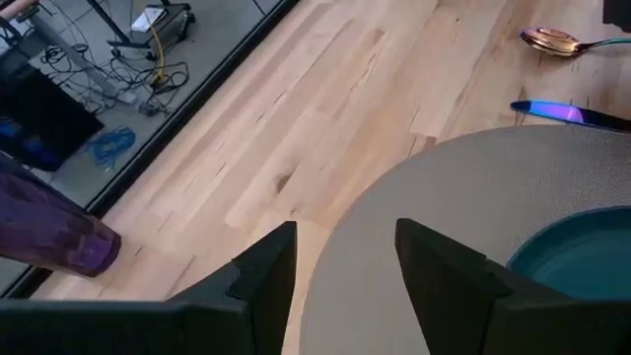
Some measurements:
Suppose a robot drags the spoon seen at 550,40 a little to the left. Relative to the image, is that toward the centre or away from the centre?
Toward the centre.

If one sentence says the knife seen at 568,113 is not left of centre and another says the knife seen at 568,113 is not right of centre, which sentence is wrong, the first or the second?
The second.

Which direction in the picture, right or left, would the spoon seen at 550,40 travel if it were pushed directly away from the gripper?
Right.

